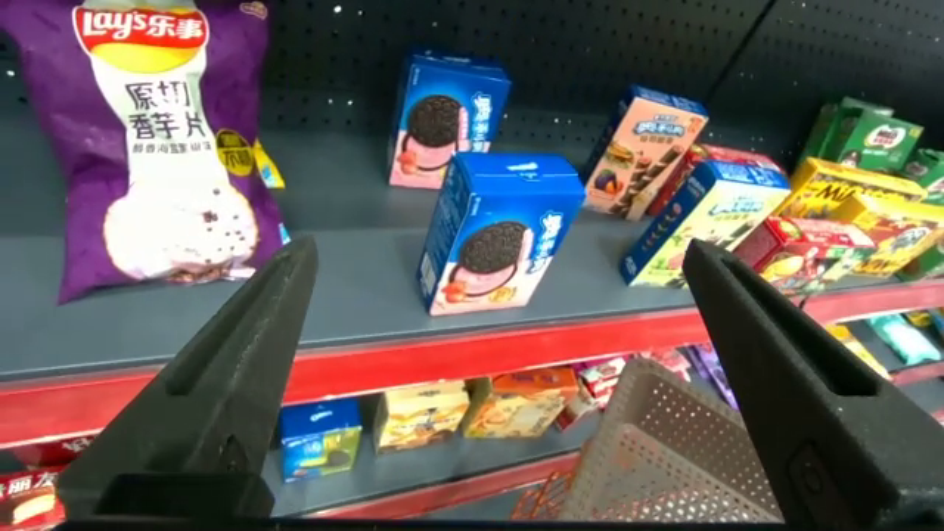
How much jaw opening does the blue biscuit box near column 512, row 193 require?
Just about 10.3 centimetres.

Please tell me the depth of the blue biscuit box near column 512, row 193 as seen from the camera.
The depth is 34.0 centimetres.

